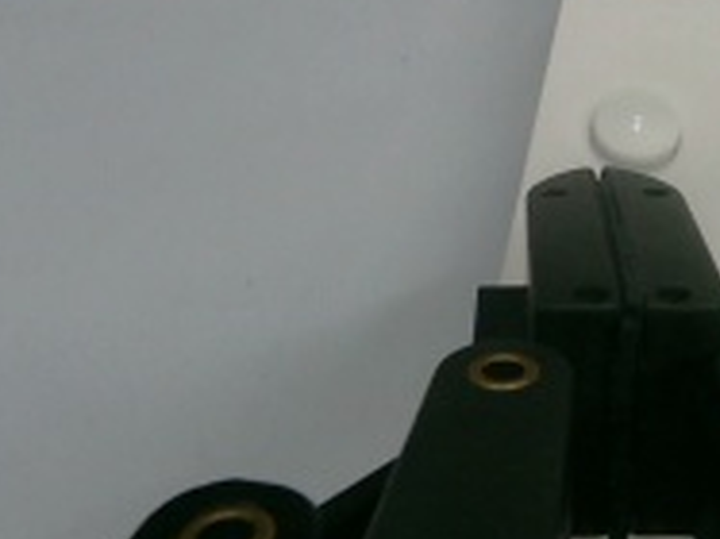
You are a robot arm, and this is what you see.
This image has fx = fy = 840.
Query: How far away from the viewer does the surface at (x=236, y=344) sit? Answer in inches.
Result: 6.2 in.
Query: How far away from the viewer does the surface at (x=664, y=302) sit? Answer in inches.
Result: 3.1 in.
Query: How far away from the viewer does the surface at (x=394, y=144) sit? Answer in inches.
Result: 6.9 in.
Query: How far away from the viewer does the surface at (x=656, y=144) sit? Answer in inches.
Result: 5.1 in.
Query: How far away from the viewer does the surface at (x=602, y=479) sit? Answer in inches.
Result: 3.3 in.
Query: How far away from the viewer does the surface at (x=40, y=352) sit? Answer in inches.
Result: 6.5 in.
